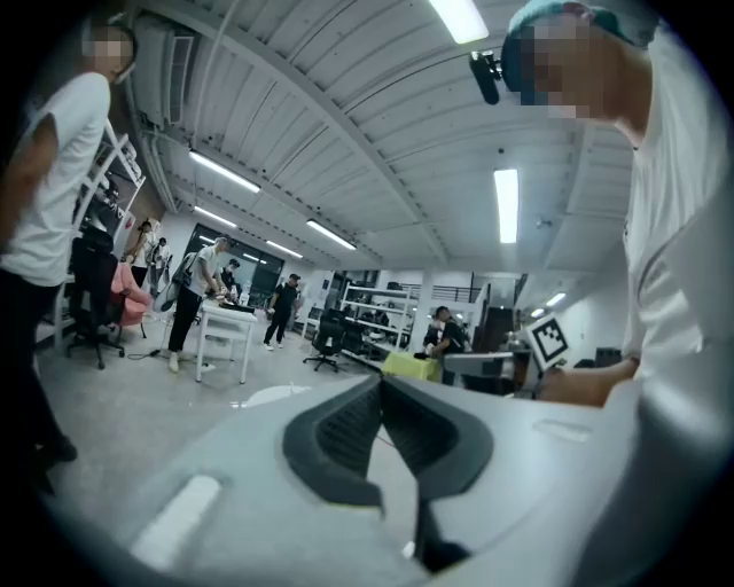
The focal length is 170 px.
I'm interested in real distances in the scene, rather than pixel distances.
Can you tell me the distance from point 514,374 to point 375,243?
5147 millimetres

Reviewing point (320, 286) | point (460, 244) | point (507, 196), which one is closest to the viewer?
point (507, 196)

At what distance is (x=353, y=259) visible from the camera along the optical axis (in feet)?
21.318

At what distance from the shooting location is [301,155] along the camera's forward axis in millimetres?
2316

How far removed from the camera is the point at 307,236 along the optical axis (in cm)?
567.7

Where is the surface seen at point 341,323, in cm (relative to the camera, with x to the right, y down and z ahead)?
(-71.1, 71.6, 387.2)

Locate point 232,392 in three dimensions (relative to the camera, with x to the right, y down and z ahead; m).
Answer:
(-1.802, 1.291, 1.680)

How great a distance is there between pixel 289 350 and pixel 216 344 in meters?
1.860

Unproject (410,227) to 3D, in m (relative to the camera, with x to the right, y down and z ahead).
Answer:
(0.887, -1.539, 3.890)

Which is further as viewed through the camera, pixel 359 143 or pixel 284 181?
pixel 284 181

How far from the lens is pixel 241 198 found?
3784mm

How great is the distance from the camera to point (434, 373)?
10.940ft

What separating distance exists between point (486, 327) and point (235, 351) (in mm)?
10594

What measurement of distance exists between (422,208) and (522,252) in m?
2.809

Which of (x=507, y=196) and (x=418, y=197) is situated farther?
(x=418, y=197)

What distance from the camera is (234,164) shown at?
2.412 metres

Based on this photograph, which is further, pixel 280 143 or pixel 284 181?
pixel 284 181

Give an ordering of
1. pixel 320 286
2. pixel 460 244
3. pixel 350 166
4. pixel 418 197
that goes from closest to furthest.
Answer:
pixel 350 166
pixel 418 197
pixel 460 244
pixel 320 286

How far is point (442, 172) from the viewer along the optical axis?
7.134 feet

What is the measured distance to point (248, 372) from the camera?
2.363 meters

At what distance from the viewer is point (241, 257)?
5.900 m

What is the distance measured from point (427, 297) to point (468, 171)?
3.499m

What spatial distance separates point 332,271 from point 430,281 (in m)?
3.799
